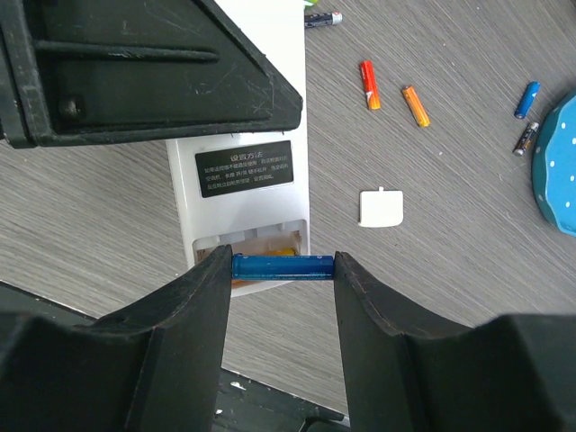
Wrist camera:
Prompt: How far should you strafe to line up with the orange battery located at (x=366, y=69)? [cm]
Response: 7.1 cm to the right.

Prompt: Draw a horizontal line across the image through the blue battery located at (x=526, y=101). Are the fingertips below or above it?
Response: Below.

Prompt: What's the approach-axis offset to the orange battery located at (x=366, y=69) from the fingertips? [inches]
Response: 8.6 in.

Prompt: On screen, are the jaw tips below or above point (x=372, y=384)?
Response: Above.

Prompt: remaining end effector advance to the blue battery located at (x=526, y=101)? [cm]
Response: 26.8 cm.

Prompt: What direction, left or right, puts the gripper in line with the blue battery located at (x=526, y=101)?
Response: Right.

